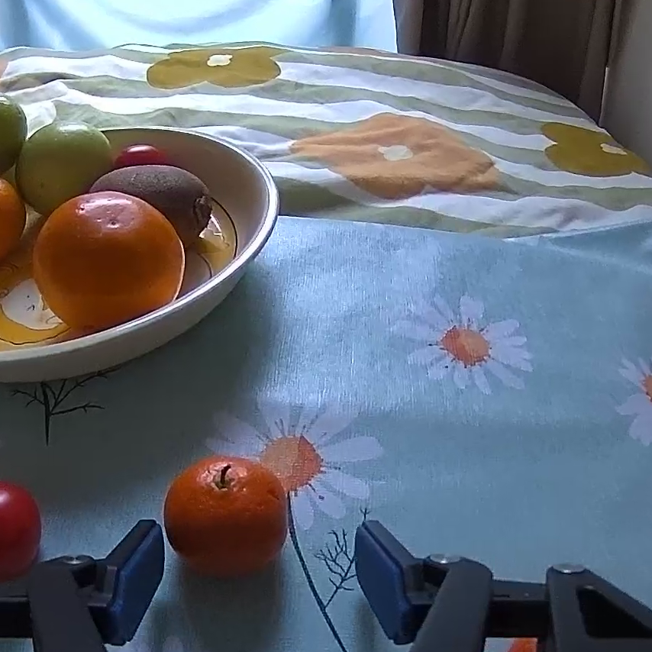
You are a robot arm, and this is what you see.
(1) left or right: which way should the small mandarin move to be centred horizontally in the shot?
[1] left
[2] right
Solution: 2
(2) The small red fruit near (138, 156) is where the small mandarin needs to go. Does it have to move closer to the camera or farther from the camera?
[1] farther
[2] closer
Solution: 1
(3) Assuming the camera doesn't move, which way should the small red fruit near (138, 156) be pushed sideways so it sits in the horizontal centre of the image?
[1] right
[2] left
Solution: 1
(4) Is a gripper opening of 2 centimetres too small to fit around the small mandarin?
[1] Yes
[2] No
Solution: 1
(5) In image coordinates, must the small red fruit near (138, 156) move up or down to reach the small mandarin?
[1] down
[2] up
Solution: 1
